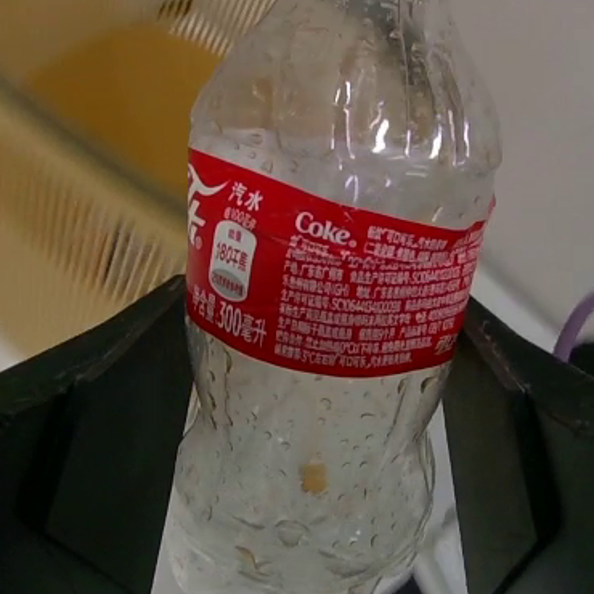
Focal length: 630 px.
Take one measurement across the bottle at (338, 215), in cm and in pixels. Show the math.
True size ≈ 5.1 cm
Edges: (187, 207), (484, 224)
Apparent size = √((484 - 187)² + (224 - 207)²) = 297 px
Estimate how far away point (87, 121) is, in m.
0.473
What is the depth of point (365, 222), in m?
0.094
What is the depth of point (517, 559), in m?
0.078
